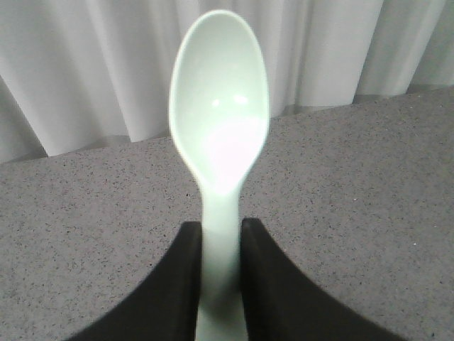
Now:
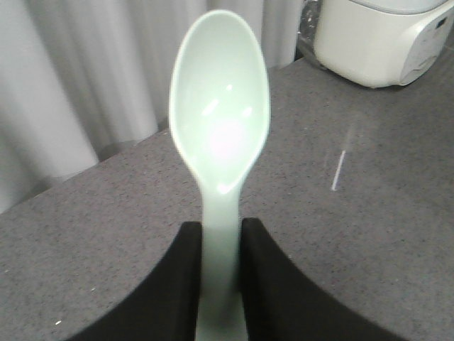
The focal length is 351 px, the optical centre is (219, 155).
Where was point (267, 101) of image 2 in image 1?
moved
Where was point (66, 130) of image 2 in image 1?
[346, 64]
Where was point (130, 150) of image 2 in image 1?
[377, 101]
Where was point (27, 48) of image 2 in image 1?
out of view
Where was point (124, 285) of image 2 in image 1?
[376, 207]
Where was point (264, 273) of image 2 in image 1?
on the gripper
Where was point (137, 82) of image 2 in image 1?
[423, 37]
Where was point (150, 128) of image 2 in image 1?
[401, 86]
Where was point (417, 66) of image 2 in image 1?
out of view
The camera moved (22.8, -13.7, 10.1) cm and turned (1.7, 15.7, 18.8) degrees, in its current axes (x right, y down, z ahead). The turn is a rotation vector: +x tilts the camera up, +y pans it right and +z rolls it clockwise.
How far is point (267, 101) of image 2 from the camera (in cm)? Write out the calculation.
Same point in image 1: it moved, so can't triangulate
Estimated depth: about 13.8 cm
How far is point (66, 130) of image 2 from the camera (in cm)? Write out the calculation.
Same point in image 1: (346, 64)
Lens distortion: small
Without the rotation = (346, 64) rotated by (-1.7, -15.7, -18.8) degrees = (214, 60)
Disparity in x = 214 - 66 = 148 px
Pixels from centre = 214 - 219 = -5 px
Depth = (focal length * move right - pixels from centre * move ahead) / disparity = (351 * 22.8 - (-5) * 10.1) / 148 = (8002.8 - (-50.5)) / 148 = 8053.3 / 148 = 54.4 cm
